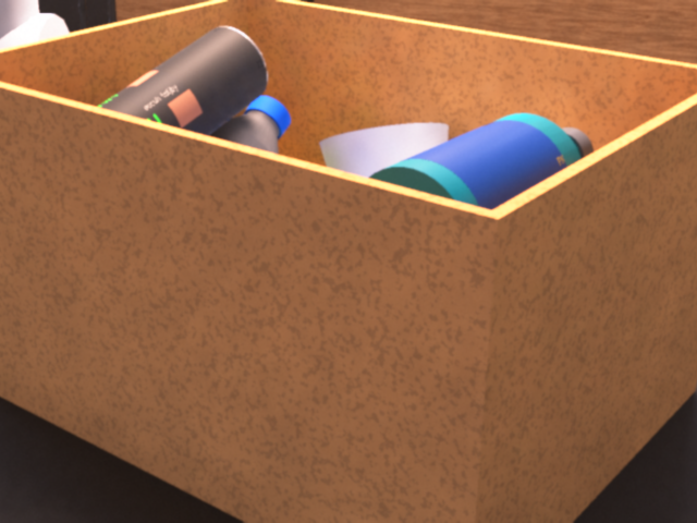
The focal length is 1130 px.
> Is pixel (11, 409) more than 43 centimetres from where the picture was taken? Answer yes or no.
yes
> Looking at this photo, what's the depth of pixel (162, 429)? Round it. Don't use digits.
sixty-five centimetres
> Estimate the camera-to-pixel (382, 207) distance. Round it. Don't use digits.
fifty centimetres
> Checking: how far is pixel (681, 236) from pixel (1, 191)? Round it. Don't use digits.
forty centimetres
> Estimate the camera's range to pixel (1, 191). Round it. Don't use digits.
sixty-seven centimetres
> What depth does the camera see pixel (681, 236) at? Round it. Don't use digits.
sixty-six centimetres
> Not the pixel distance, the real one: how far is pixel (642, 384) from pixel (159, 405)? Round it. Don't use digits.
twenty-nine centimetres
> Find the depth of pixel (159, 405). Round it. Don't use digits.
sixty-five centimetres
